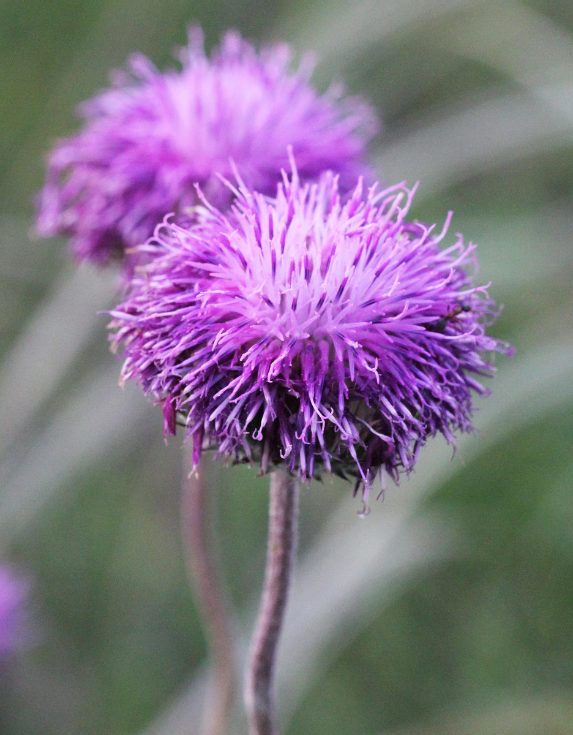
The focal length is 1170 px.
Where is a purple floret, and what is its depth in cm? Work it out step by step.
Pixel: (308, 329)
Edges: (114, 315), (505, 350)
Size in pixels = √((505 − 114)² + (350 − 315)²) = 393 px
Physical size ≈ 4.8 cm
Distance from the camera = focal length × physical size ÷ size in pixels = 1170 × 4.8 ÷ 393 = 14.3 cm
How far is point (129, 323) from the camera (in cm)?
14.9
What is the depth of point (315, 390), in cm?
13.9
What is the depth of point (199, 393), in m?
0.140
